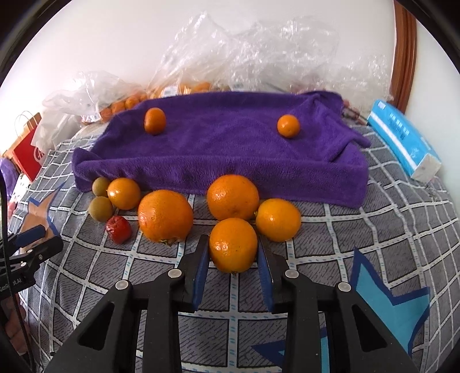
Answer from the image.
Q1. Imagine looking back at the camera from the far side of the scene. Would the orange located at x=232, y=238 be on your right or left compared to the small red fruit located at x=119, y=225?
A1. left

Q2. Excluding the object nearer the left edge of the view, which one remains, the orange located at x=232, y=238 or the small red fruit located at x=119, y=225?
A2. the orange

